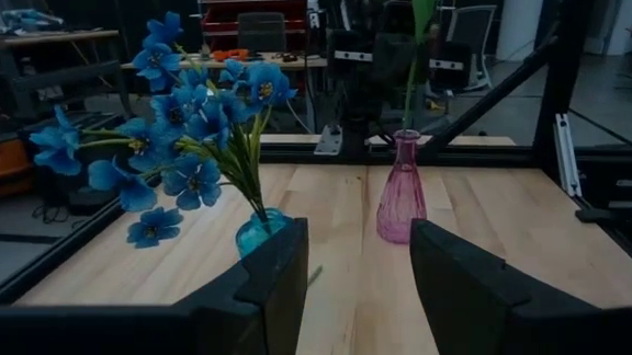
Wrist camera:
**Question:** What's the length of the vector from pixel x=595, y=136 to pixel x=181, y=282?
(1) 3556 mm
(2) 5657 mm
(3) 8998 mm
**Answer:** 1

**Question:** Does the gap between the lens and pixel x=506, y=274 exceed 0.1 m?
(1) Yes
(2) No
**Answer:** 2

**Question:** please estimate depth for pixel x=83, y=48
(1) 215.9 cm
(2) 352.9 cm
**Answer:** 2

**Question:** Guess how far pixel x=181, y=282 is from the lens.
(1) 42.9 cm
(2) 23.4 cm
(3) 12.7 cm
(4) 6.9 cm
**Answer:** 1

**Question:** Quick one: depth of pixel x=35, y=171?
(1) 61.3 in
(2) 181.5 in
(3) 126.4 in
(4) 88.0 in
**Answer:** 4

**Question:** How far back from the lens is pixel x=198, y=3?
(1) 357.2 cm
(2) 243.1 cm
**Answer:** 1

